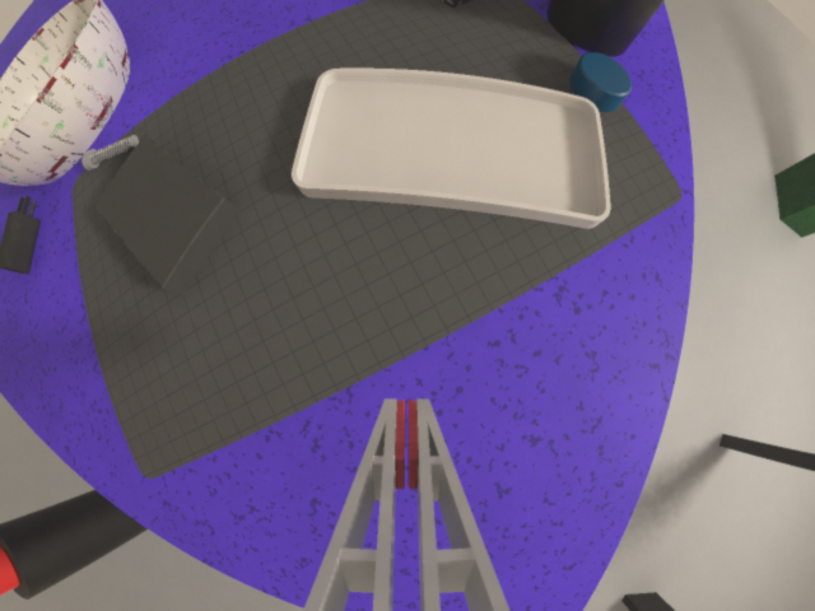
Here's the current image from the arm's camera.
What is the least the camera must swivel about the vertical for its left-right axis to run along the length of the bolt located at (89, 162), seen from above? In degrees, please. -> 4°
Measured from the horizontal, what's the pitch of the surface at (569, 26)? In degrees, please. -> 86°
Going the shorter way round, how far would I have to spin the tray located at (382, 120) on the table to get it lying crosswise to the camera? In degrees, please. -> 6°
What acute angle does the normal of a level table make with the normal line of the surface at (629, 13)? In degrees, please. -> 87°
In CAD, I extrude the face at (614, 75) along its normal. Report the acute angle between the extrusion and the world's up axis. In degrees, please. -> 0°
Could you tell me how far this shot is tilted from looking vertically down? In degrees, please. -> 7°
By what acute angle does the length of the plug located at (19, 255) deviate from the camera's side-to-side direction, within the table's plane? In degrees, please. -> 85°
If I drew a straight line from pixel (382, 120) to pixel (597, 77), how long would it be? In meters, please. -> 0.133m
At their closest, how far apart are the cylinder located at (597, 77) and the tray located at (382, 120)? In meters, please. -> 0.006m
